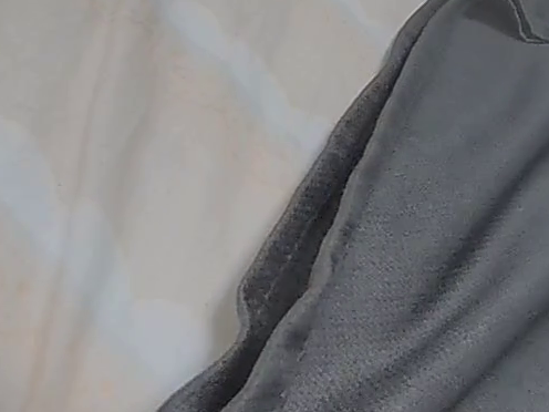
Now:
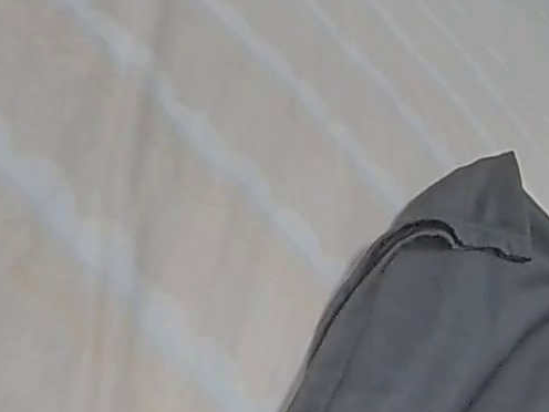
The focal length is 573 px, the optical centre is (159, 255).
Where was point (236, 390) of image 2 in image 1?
[274, 95]
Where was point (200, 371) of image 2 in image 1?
[233, 67]
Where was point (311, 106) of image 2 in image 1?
out of view
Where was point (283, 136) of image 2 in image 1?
out of view
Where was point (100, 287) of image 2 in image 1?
out of view
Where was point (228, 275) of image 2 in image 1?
out of view
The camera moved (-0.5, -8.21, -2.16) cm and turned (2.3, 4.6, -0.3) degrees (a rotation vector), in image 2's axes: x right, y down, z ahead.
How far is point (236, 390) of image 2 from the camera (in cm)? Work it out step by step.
In image 1: (274, 95)
Lens distortion: small
Without the rotation = (274, 95) rotated by (-2.3, -4.6, 0.3) degrees = (227, 122)
Parallax in y = 122 - 390 = -268 px
Pixels from centre = 122 - 255 = -133 px
Depth = (focal length × move down - pixels from centre × move ahead) / parallax = (573 × (-8.21) - (-133) × (-2.16)) / (-268) = (-4704.33 - 287.28) / (-268) = -4991.61 / (-268) = 18.6 cm
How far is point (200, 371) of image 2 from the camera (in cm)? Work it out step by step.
In image 1: (233, 67)
Lens distortion: too large to triangulate
Estimated depth ≈ 17.8 cm
